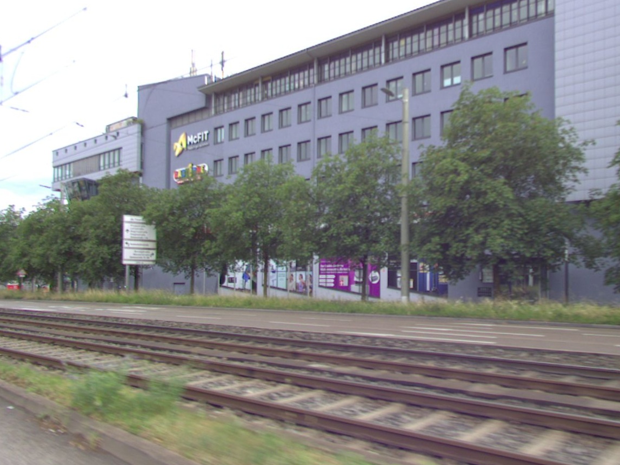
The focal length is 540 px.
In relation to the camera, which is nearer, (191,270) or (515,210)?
(515,210)

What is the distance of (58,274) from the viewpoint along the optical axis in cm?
5370

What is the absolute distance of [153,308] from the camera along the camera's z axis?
3822 cm

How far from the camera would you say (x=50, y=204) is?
206 feet

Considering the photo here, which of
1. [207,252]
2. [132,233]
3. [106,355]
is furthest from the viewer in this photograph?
[132,233]

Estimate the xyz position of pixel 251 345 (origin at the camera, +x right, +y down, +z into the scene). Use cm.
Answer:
(-139, 269, 1330)

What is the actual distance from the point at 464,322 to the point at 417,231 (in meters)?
8.10

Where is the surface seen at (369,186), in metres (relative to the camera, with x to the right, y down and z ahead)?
(3.31, -2.45, 29.77)

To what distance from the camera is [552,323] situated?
61.7 ft

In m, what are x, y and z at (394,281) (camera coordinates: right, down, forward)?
(6.93, 3.88, 43.36)

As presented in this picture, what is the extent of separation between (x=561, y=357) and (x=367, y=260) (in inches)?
900

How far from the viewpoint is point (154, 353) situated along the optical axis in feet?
38.3

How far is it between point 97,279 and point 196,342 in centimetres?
3966

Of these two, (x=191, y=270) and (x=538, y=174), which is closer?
(x=538, y=174)

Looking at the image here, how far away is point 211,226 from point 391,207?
53.0ft

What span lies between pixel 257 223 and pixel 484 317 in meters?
20.2

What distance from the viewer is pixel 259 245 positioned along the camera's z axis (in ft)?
116

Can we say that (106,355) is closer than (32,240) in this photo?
Yes

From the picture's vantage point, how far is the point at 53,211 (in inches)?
2147

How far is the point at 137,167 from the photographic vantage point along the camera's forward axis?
70.3m

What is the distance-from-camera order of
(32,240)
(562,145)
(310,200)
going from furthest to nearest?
(32,240)
(310,200)
(562,145)

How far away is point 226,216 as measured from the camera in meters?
36.4

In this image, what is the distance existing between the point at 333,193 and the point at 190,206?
15.7 m
